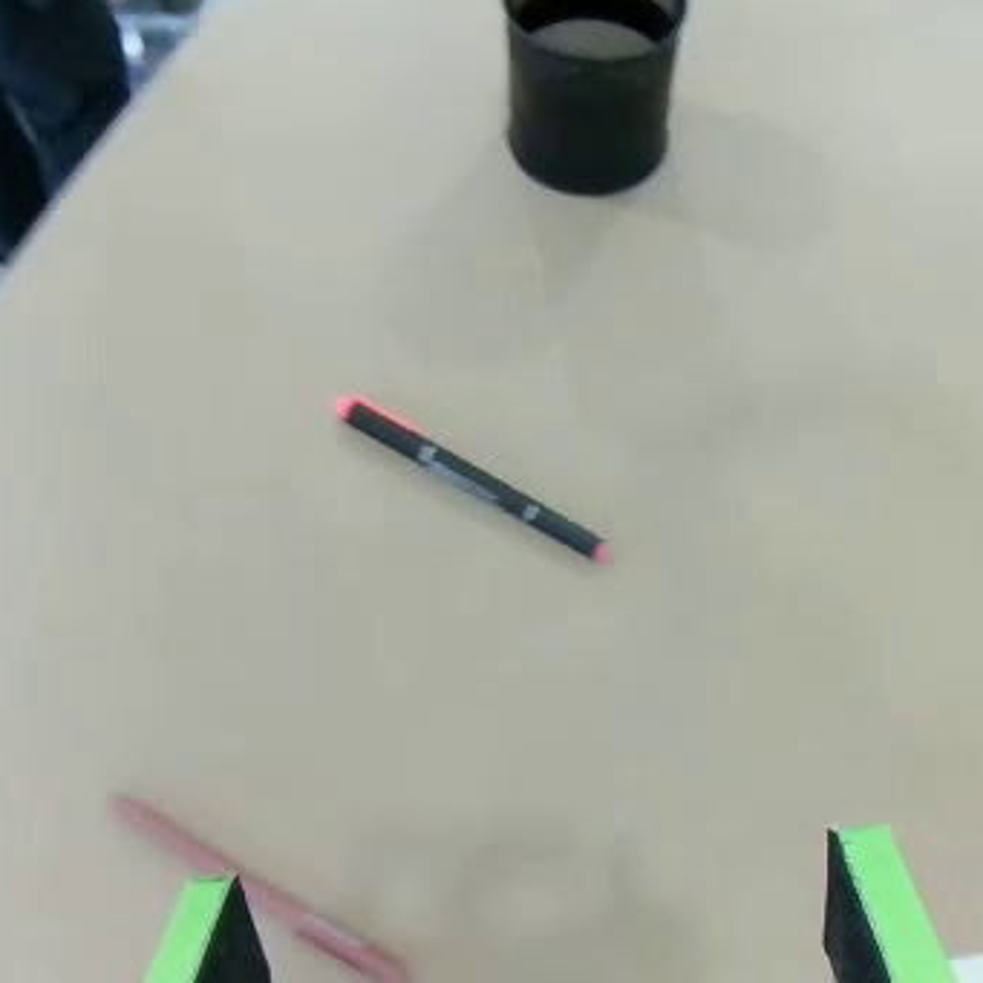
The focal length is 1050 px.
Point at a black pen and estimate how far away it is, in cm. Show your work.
Location: (390, 430)
Edge pixels: (339, 401), (610, 559)
Apparent span = √((610 − 339)² + (559 − 401)²) = 314 px
True span ≈ 13.9 cm
Distance from the camera = focal length × true span ÷ apparent span = 1050 × 13.9 ÷ 314 = 46.5 cm
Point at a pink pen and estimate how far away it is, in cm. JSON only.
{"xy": [327, 935], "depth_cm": 40.0}
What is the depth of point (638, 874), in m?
0.412
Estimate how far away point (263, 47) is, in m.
0.527
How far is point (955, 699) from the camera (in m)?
0.427
